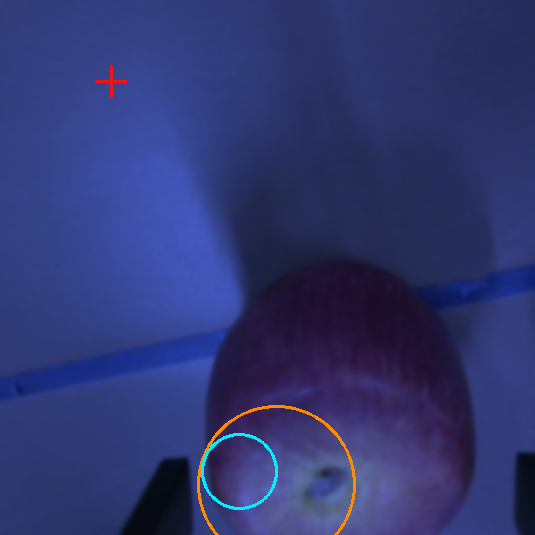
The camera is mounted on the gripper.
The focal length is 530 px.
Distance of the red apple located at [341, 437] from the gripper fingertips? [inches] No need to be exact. 2
